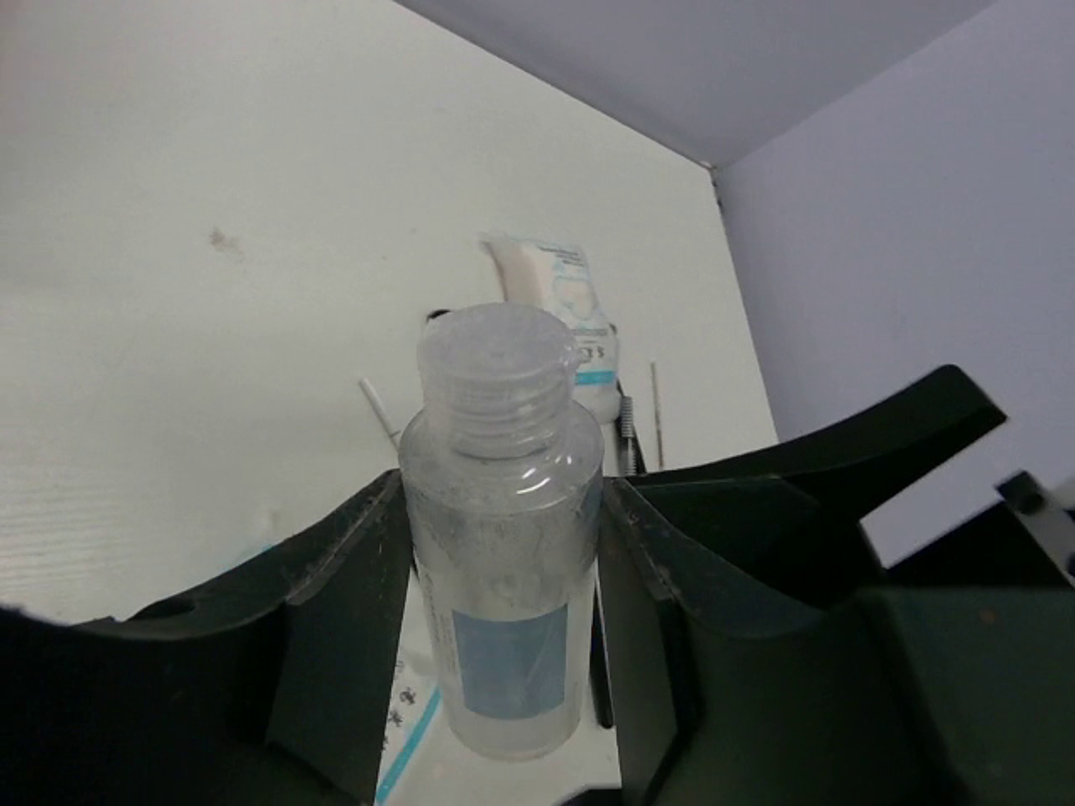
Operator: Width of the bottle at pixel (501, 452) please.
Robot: around 3.7 centimeters
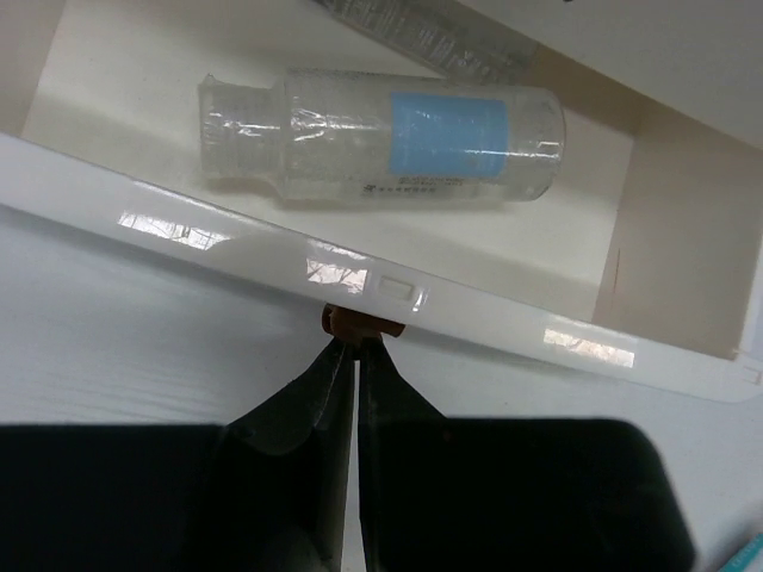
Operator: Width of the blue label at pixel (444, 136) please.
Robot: around 2.5 centimeters
